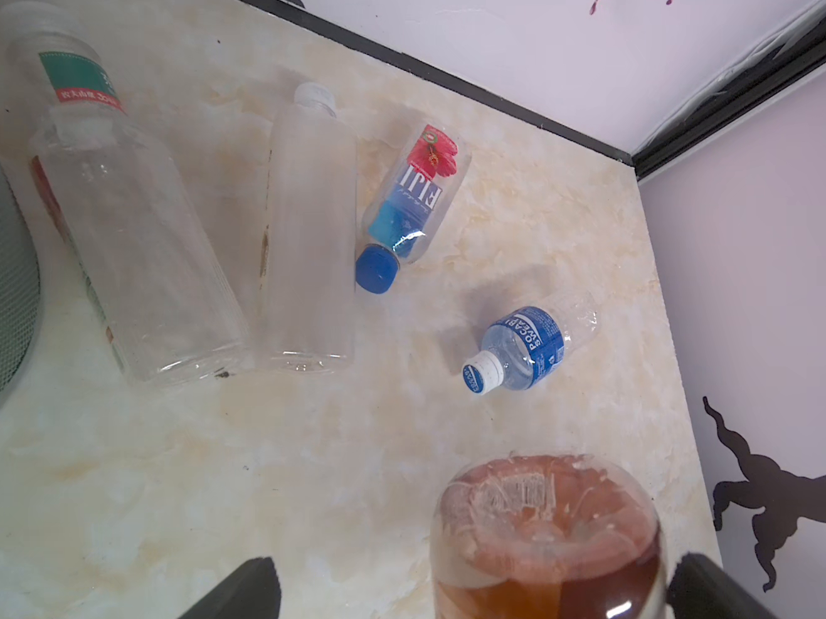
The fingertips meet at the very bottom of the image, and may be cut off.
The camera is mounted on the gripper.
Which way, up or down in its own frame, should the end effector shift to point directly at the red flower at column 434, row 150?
In the gripper's frame, the vertical direction toward the red flower at column 434, row 150 is up.

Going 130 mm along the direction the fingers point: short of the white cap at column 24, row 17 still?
yes

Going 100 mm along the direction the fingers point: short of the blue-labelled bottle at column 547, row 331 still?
yes

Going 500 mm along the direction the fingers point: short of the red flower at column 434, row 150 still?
no

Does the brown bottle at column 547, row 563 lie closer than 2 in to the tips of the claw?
yes

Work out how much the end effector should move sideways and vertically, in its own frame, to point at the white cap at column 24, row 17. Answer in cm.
Aligning the claw with the white cap at column 24, row 17 in the gripper's own frame takes 23.4 cm to the left and 13.2 cm up.

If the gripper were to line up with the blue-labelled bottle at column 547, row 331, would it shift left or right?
That's right.

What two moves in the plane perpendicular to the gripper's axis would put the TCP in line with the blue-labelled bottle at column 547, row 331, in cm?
The sideways and vertical offset from the gripper's axis to the blue-labelled bottle at column 547, row 331 is 7.1 cm to the right and 7.0 cm down.

